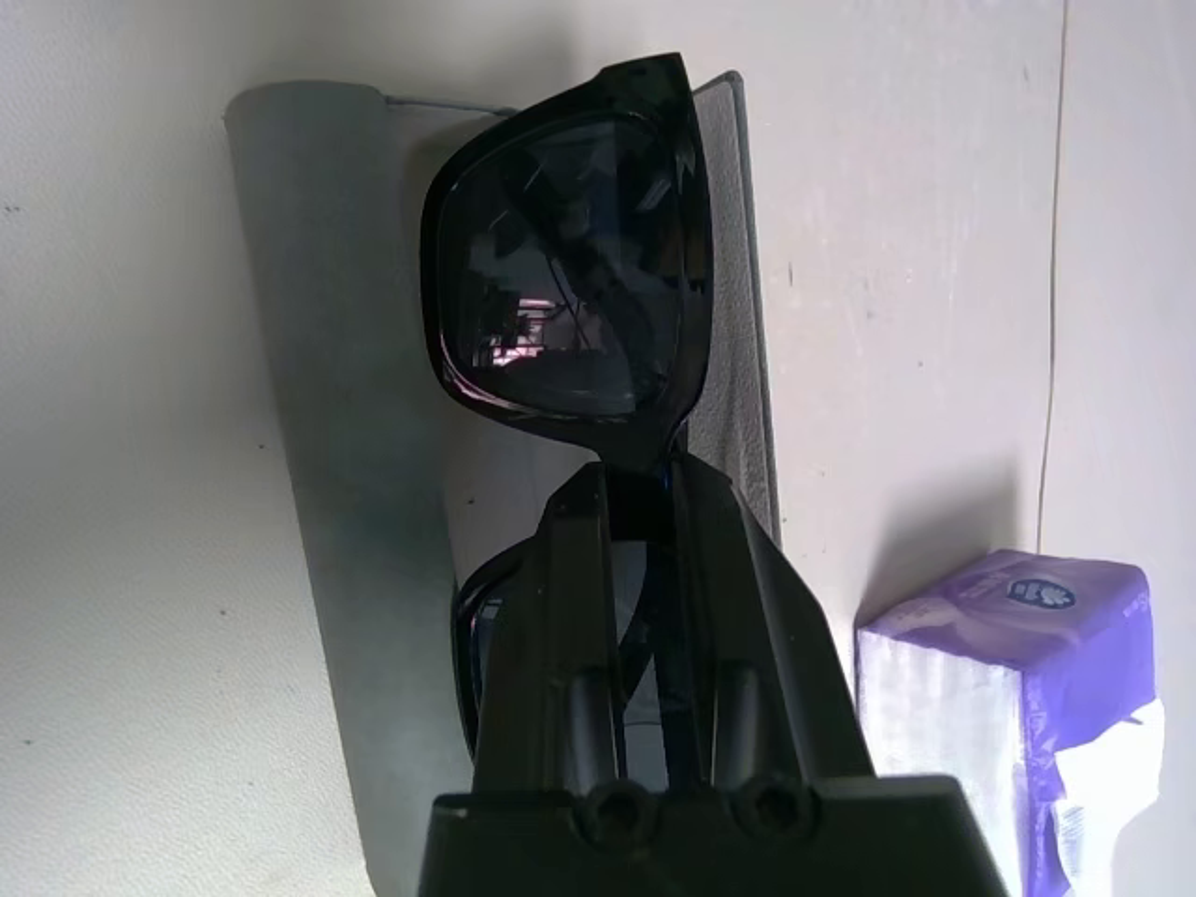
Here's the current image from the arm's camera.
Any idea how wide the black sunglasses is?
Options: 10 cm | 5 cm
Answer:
5 cm
